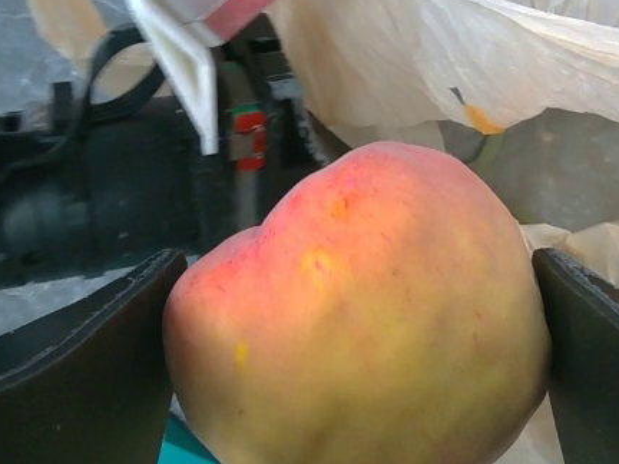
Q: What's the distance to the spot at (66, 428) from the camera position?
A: 9cm.
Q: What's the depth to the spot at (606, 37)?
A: 15cm.
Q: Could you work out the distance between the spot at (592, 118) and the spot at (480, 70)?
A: 16cm.
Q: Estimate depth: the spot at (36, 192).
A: 19cm.
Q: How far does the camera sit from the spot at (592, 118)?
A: 30cm.
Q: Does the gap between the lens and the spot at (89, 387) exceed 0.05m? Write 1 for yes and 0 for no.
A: 1
